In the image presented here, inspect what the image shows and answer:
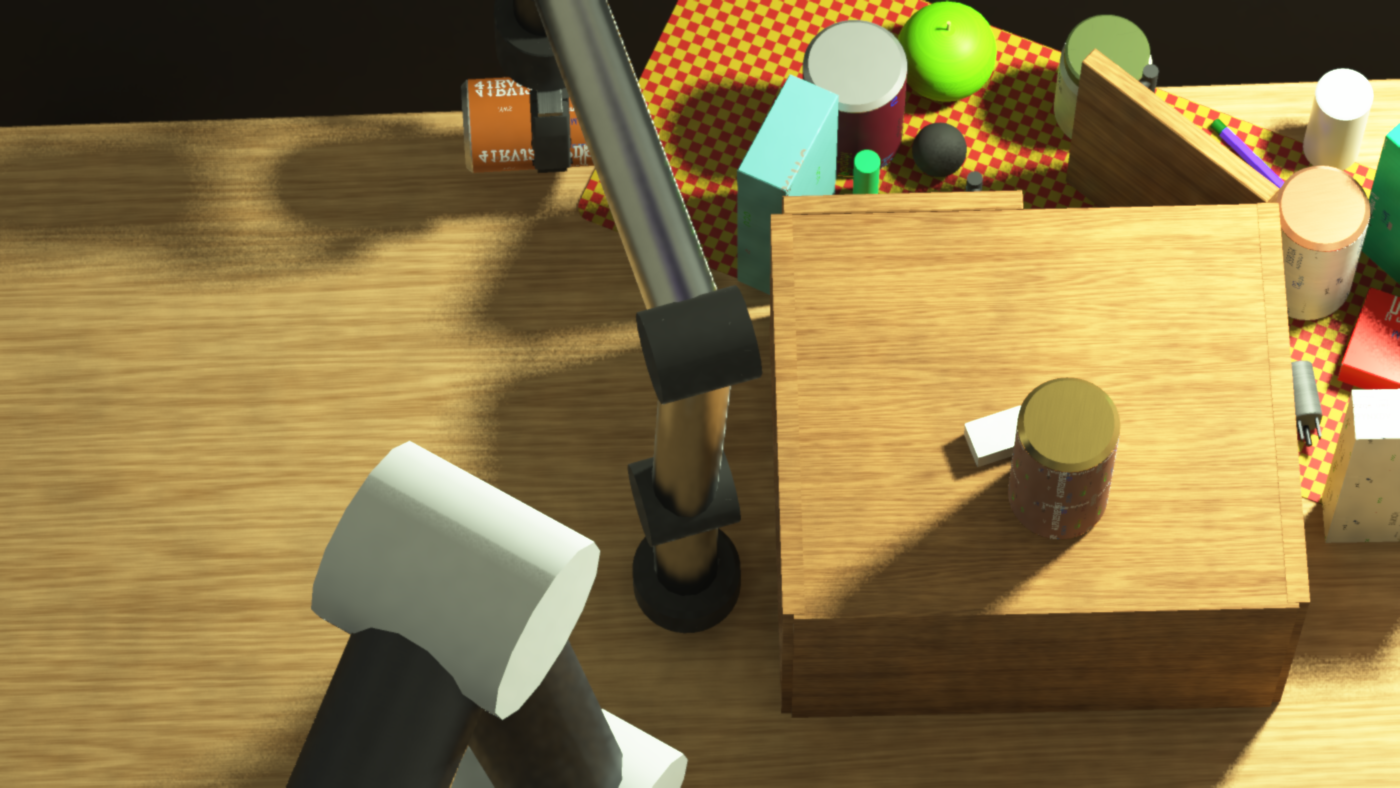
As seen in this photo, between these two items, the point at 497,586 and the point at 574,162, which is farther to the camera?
the point at 574,162

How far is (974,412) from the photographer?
3.164 m

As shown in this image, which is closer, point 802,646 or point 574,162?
point 802,646

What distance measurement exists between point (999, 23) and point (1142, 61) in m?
0.674

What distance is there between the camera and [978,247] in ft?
10.544

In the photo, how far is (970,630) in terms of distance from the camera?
123.28 inches

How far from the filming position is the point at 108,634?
3.309 m

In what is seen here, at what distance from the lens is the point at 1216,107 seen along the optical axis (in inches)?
136.57

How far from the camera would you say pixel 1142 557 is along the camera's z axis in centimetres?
312.1

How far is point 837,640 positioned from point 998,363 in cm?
21.6

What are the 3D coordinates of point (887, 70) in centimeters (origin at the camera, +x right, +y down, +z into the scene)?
(13.3, -22.9, 335.8)

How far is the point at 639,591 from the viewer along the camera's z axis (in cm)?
328.5

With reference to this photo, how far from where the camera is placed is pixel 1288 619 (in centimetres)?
312.5

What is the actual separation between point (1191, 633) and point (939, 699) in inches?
7.84

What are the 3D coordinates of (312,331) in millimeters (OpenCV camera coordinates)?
(-278, -45, 3402)

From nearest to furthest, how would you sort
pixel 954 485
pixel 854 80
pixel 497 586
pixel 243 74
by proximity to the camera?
pixel 497 586
pixel 954 485
pixel 854 80
pixel 243 74

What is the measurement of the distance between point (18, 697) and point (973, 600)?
68.0 centimetres
